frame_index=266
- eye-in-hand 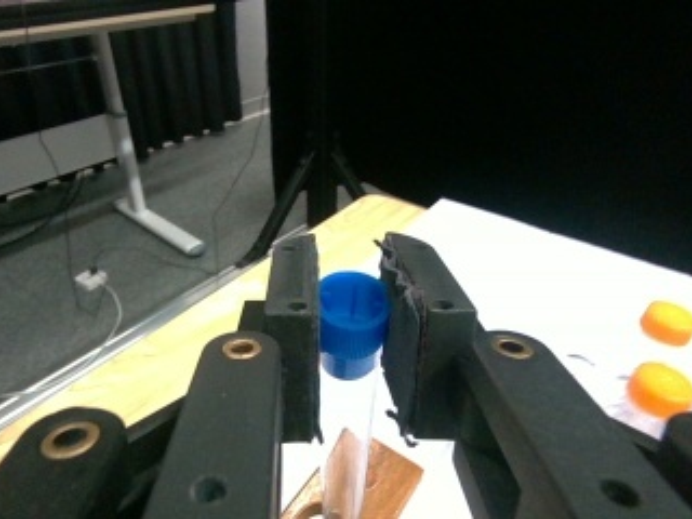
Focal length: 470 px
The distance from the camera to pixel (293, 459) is 11 in.
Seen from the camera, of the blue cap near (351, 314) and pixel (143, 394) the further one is pixel (143, 394).
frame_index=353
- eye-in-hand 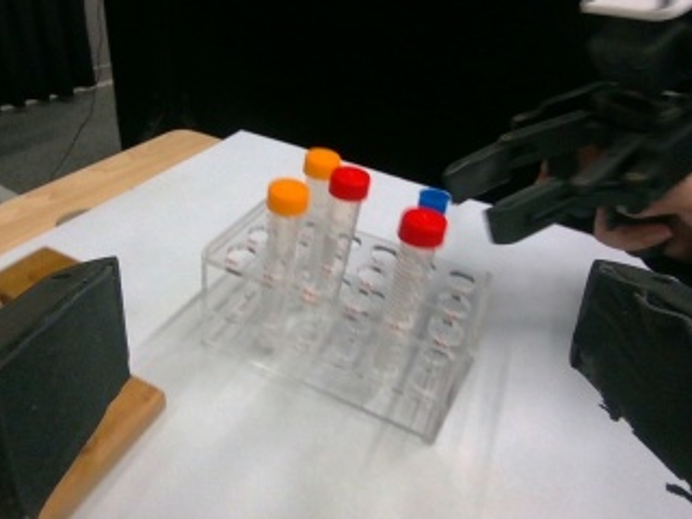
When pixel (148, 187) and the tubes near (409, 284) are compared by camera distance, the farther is pixel (148, 187).
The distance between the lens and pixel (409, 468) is 10 in.
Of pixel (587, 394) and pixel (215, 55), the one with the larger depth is pixel (215, 55).
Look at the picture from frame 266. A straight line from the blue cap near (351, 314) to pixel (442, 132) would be 46 in long.
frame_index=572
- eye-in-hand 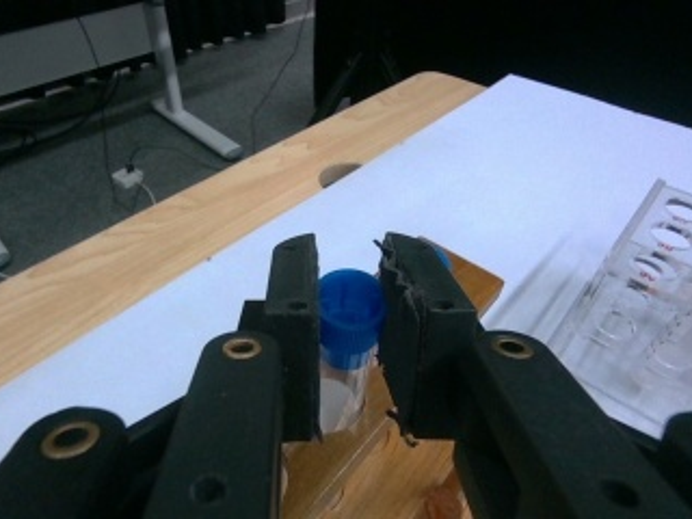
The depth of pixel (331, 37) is 54 in.
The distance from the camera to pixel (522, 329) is 10 in.
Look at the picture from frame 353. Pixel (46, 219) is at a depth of 16 in.
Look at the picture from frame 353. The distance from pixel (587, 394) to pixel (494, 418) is 3 in.
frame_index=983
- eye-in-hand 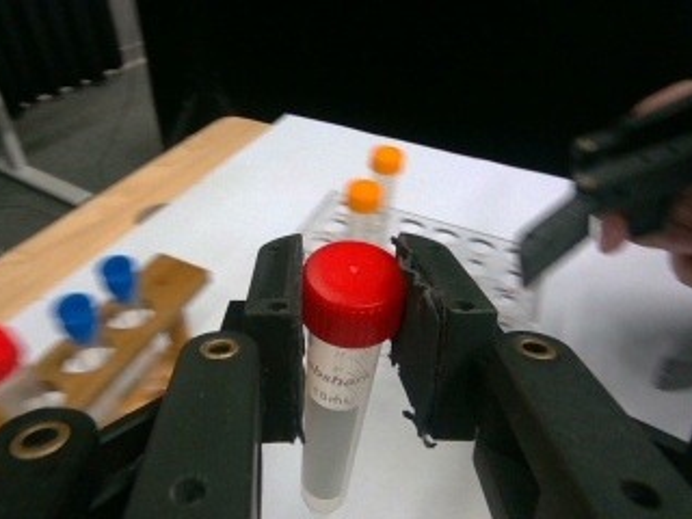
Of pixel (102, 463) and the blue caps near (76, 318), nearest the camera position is pixel (102, 463).
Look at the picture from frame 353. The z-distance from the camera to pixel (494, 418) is 12 in.
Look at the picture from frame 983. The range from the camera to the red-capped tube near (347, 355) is 4 in.
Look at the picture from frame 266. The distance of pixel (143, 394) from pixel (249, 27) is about 95 in.
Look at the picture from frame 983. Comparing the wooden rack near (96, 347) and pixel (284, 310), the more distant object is the wooden rack near (96, 347).
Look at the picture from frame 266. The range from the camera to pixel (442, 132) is 47 in.
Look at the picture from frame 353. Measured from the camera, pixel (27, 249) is 13 in away.
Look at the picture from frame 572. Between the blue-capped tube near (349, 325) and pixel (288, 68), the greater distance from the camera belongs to pixel (288, 68).
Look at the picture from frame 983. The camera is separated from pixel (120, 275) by 8 in.
